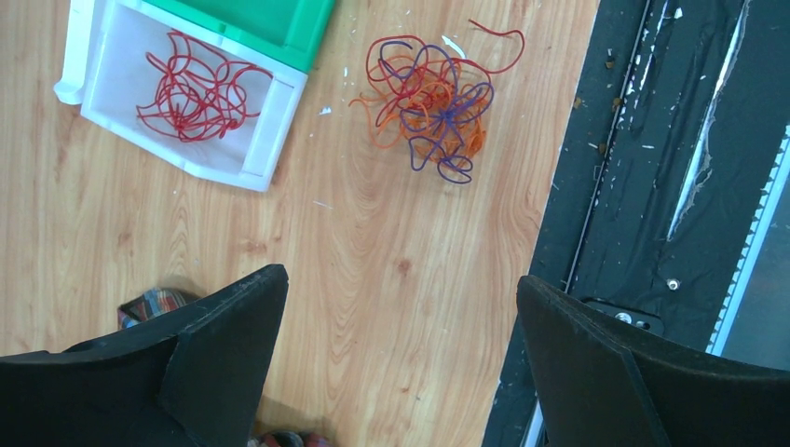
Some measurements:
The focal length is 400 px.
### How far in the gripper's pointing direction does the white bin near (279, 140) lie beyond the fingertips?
22.5 centimetres

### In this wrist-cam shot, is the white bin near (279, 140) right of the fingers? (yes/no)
no

